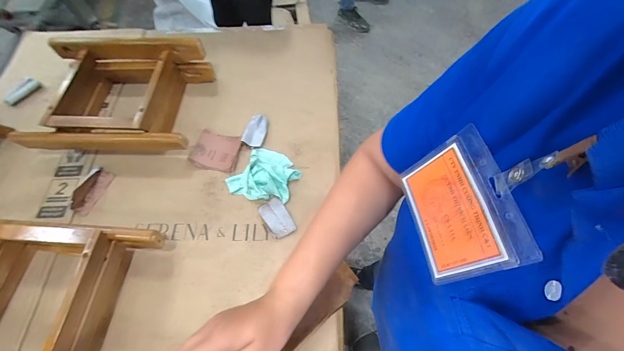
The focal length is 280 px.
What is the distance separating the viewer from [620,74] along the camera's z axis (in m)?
0.146

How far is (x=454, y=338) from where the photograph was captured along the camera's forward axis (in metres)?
0.217

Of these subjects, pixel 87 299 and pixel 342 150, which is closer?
pixel 87 299

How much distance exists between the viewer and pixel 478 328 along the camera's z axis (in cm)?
20.2

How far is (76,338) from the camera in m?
0.577

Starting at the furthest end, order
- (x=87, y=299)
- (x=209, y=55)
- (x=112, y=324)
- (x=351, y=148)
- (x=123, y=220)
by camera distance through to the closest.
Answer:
(x=351, y=148)
(x=209, y=55)
(x=123, y=220)
(x=112, y=324)
(x=87, y=299)

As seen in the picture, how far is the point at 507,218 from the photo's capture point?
0.186 metres

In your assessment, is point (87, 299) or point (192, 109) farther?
point (192, 109)

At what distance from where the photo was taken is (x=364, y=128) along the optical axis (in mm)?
1633

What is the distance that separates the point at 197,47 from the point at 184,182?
1.406 feet

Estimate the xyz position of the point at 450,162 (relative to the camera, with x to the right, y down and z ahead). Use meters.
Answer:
(0.110, -0.010, 0.226)

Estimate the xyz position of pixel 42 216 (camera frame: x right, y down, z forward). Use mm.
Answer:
(-767, 115, 810)

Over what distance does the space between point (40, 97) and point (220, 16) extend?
863 millimetres

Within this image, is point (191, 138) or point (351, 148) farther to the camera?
point (351, 148)

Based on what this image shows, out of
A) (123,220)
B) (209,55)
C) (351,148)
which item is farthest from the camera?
(351,148)

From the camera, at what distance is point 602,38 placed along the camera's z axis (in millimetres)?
150

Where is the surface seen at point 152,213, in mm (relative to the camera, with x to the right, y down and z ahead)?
(-442, 104, 792)

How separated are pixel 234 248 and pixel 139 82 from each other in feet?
2.315

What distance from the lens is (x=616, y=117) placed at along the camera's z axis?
0.148 m

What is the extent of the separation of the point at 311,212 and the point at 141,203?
483mm

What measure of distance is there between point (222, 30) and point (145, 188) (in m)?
0.659

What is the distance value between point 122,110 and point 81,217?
0.399 metres

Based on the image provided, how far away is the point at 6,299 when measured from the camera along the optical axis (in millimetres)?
687
